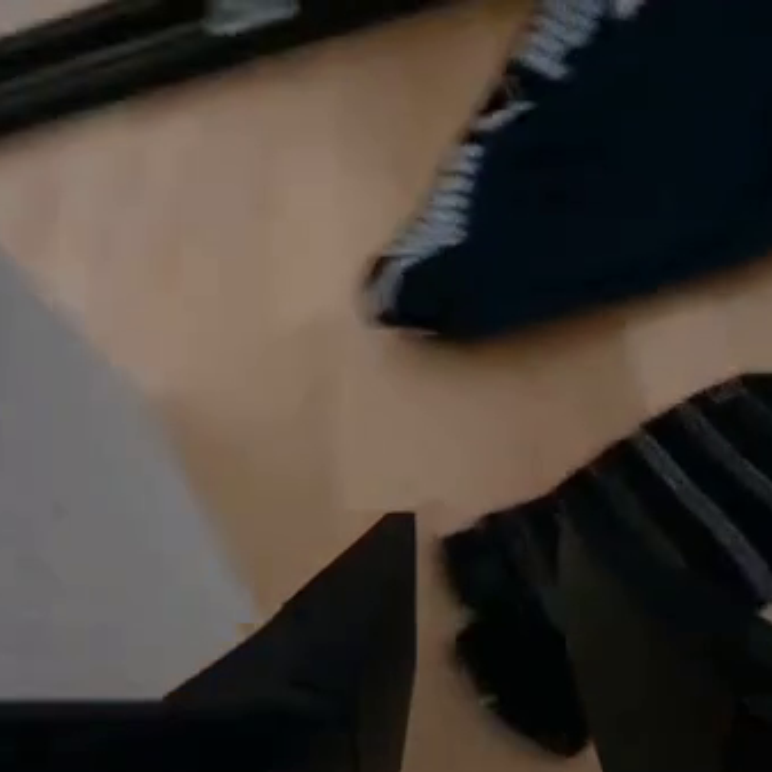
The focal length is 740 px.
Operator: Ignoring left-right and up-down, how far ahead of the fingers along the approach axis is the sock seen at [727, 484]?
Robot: 5.4in
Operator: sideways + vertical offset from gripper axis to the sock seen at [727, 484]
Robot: right 3.7in; down 2.1in
